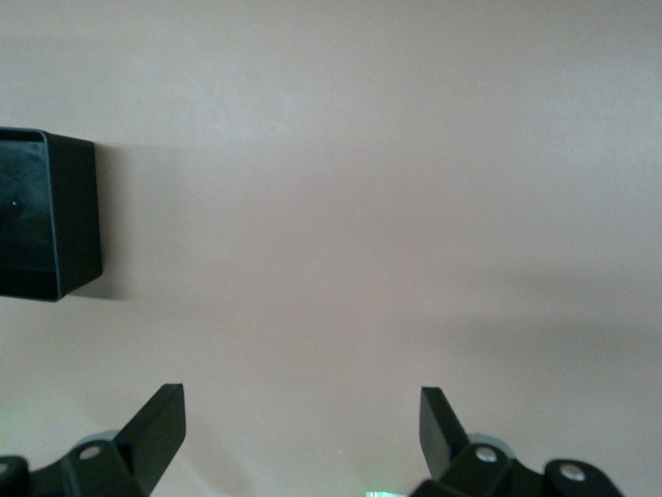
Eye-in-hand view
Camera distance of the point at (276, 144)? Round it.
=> about 59 cm
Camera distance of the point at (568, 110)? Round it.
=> about 52 cm
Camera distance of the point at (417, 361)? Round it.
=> about 62 cm
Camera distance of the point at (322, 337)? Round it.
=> about 64 cm
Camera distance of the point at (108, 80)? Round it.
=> about 60 cm
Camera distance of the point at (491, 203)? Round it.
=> about 56 cm
